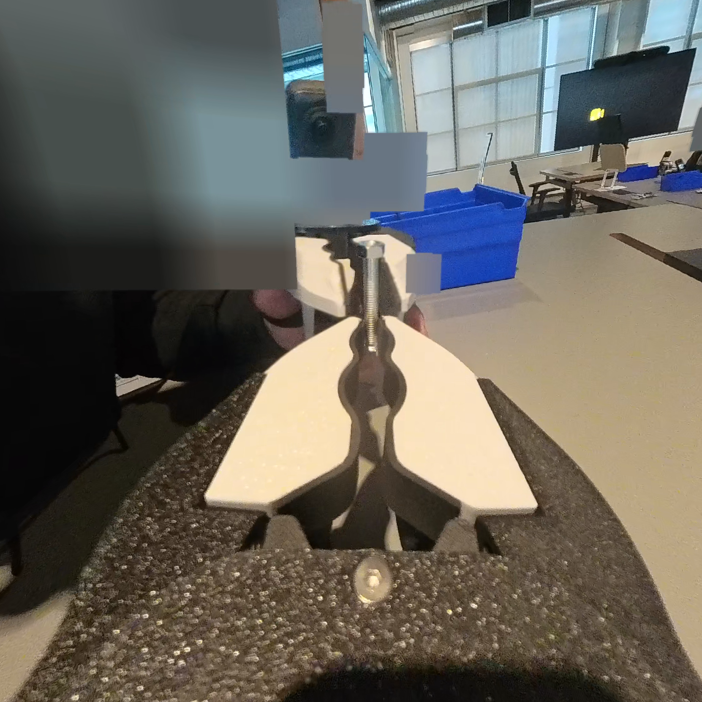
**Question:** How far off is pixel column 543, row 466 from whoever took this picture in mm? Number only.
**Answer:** 67

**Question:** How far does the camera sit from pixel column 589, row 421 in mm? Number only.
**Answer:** 218

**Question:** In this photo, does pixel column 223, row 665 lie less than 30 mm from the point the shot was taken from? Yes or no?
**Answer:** no

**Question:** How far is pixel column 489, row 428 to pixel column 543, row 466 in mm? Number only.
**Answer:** 13

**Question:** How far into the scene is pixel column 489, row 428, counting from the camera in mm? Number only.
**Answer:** 76

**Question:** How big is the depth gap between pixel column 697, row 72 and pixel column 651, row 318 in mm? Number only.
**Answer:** 4155

